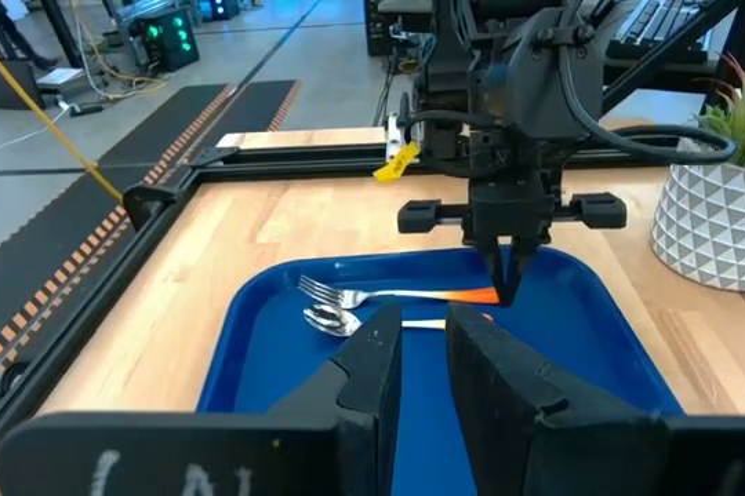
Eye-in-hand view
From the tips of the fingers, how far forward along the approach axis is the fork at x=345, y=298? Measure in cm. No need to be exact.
30
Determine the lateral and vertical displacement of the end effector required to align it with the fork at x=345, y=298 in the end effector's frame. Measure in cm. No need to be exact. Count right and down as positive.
-5, 14
